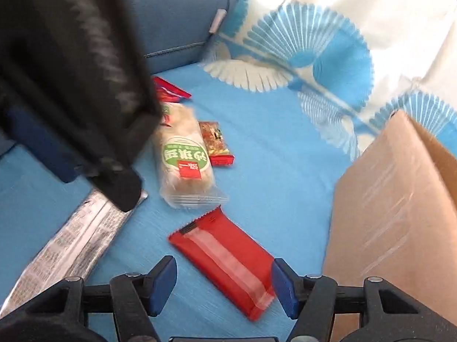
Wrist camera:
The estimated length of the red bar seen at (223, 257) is 8.1 cm.
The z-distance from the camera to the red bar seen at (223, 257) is 18.8 cm.
